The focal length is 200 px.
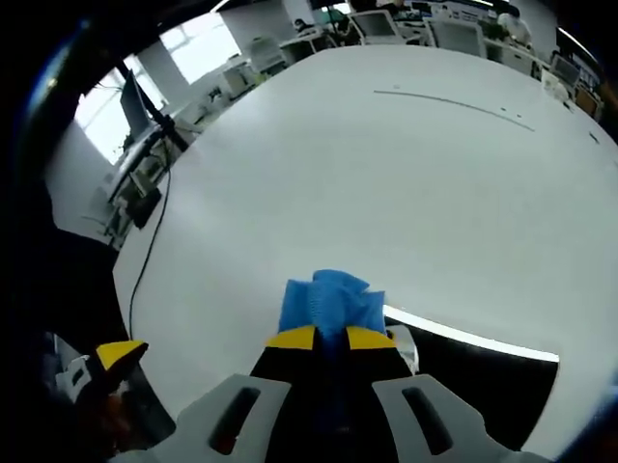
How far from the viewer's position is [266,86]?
503 millimetres

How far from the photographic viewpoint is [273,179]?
0.23m

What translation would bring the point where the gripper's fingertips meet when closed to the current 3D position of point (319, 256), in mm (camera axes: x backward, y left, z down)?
(-38, 12, -40)

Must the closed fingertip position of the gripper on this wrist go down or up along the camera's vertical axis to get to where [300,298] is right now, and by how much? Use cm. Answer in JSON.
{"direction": "up", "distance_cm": 1.9}

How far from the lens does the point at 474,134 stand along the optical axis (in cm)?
18.0

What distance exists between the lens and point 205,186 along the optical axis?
0.28 meters

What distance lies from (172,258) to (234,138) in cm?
25.6

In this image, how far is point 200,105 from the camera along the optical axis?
126.92 inches

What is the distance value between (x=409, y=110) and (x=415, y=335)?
0.28 m

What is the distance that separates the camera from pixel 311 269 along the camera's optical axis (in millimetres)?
162

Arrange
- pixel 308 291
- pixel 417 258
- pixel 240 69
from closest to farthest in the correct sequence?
pixel 308 291
pixel 417 258
pixel 240 69

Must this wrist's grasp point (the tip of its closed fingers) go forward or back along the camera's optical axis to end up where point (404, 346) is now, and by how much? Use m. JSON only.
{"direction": "back", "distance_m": 0.019}

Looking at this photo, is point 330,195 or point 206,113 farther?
point 206,113

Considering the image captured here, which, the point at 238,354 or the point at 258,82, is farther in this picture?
the point at 258,82

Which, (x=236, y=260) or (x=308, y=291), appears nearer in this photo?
(x=308, y=291)

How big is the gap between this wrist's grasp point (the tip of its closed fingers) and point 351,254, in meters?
0.05

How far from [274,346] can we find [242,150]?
310 millimetres

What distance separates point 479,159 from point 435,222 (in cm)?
11.0

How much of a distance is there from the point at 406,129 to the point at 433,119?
0.05 m

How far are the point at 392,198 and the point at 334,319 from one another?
11.9 centimetres

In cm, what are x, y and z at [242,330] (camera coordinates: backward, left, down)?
(-15.2, 6.6, 8.0)

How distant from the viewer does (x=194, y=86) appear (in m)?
2.85

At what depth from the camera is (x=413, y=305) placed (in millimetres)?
125

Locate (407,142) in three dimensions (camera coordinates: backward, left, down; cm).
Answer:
(-20.1, -9.9, -10.9)

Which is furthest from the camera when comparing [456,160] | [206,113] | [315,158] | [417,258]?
[206,113]

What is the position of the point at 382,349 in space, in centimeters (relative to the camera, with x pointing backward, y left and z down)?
(-8.0, -2.8, 5.2)

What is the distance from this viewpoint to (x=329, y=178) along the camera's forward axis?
204 mm
